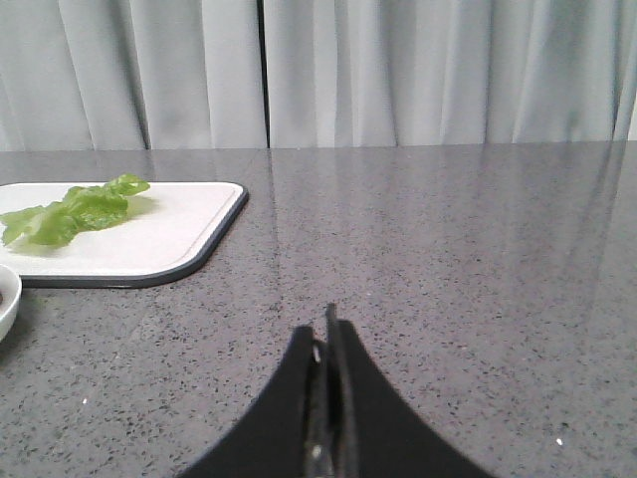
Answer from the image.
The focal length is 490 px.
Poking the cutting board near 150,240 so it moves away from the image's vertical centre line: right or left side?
right
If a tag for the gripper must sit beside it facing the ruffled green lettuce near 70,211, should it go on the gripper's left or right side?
left
